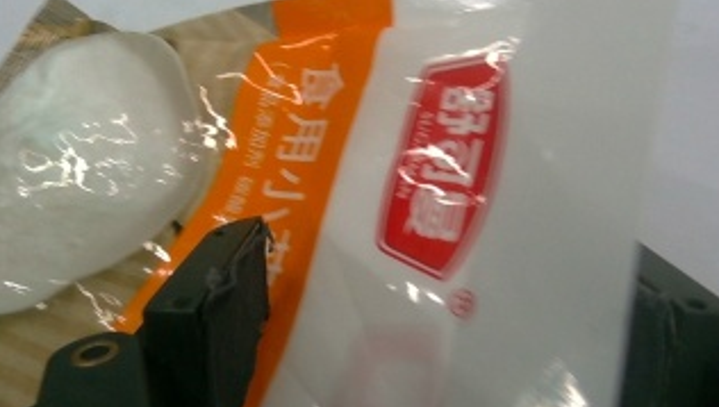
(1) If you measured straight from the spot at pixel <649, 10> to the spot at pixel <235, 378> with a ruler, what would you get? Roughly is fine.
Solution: 15 centimetres.
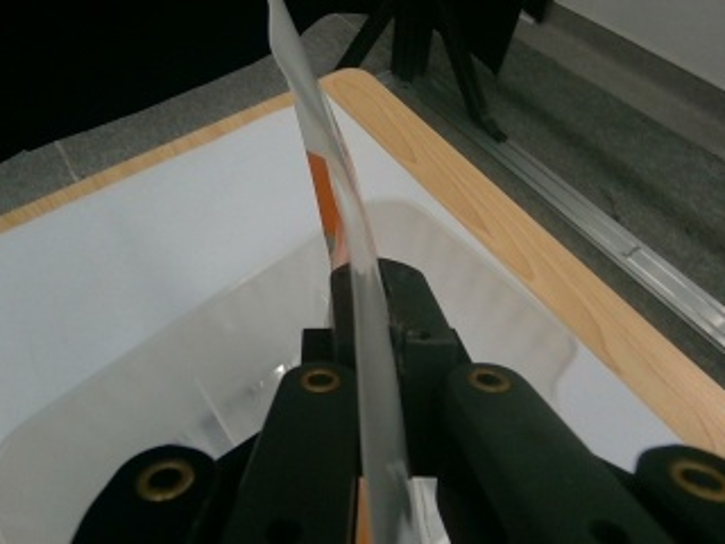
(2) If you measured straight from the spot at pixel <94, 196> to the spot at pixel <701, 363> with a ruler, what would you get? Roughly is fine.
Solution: 113 centimetres.
